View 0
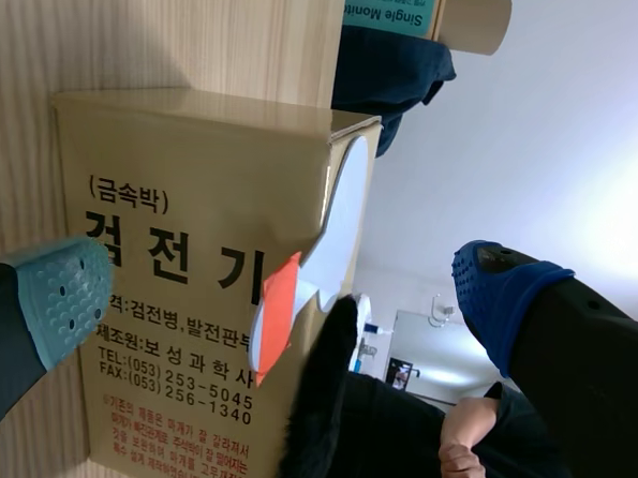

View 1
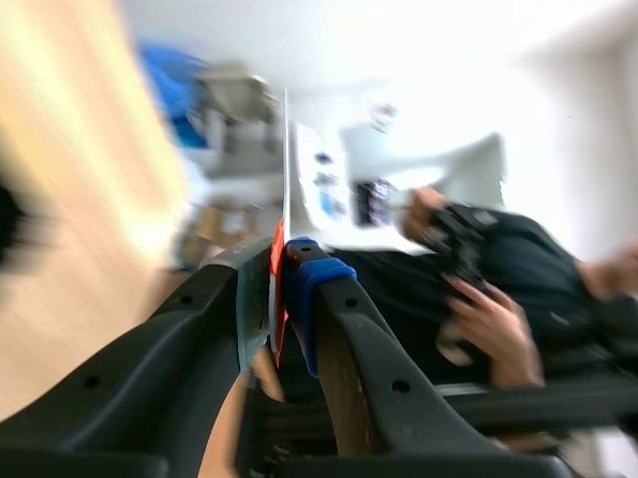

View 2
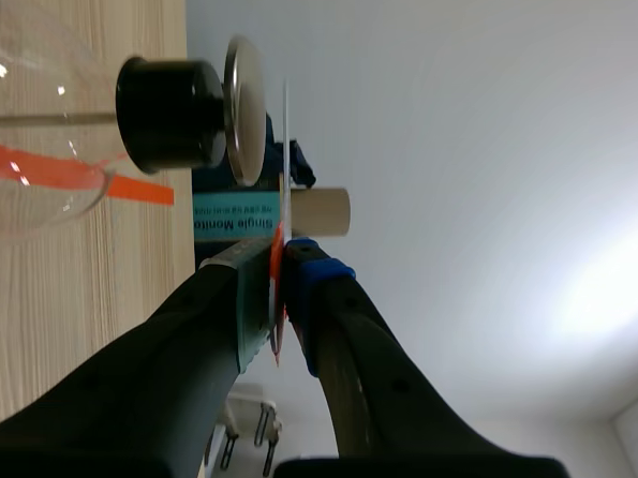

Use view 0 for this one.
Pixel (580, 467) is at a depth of 0.072m.
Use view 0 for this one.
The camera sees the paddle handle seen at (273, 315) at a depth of 0.104m.
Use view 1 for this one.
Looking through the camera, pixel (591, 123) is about 2.150m away.
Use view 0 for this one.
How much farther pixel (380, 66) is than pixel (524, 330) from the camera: 0.470m.
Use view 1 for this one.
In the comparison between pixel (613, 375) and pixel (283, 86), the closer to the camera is pixel (613, 375).
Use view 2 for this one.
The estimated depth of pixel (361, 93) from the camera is 0.981m.
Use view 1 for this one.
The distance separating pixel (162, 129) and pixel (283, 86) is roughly 1.836m.
